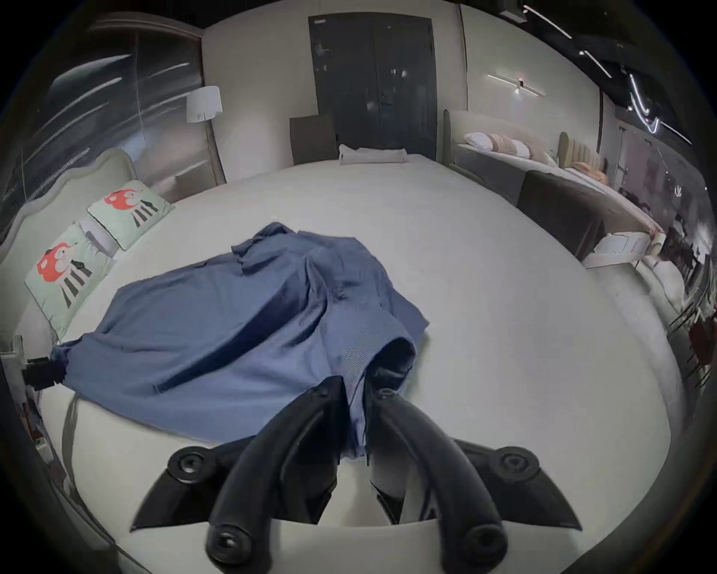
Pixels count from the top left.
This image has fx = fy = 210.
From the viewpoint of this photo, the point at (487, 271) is 26.8 cm away.
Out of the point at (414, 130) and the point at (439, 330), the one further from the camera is the point at (414, 130).
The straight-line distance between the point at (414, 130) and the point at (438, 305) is 284.3 cm.
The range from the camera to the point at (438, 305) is 23.1 cm.
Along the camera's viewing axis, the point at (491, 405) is 14.2 cm out.
